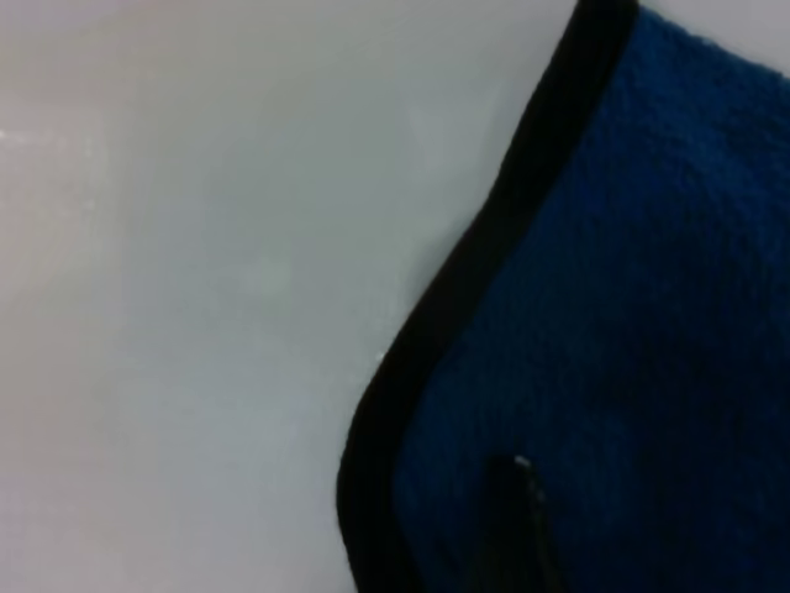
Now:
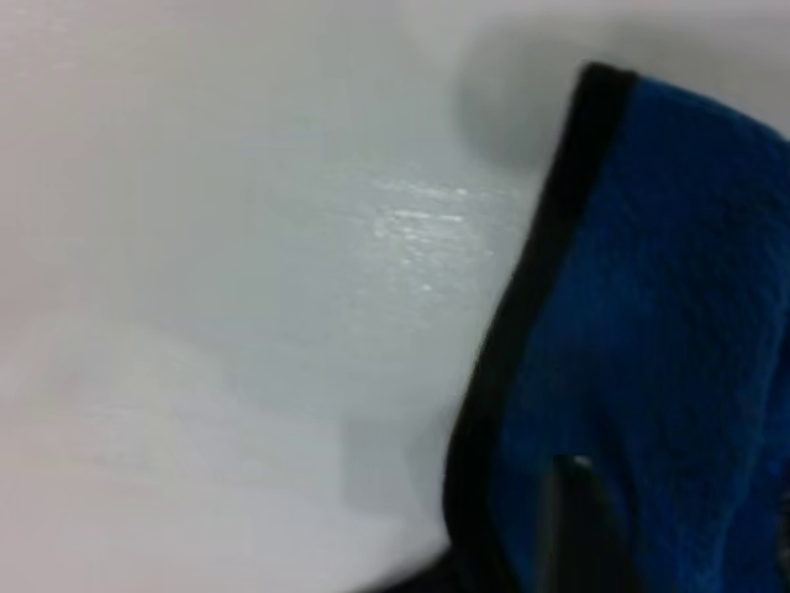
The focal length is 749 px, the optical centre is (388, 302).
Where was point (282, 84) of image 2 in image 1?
out of view
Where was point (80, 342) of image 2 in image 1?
out of view
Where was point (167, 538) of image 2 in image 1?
out of view
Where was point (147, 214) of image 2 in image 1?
out of view
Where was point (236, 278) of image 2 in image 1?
out of view
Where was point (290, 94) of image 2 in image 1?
out of view
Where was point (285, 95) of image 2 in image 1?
out of view
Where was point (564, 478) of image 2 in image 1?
on the gripper
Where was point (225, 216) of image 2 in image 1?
out of view
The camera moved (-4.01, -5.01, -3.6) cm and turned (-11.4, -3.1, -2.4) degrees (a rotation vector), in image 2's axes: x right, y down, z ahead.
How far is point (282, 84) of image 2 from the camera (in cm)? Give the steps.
In image 1: out of view, so can't triangulate
Depth by eye: about 16.1 cm
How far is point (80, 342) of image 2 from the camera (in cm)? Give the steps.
In image 1: out of view, so can't triangulate
Depth by eye: about 17.8 cm
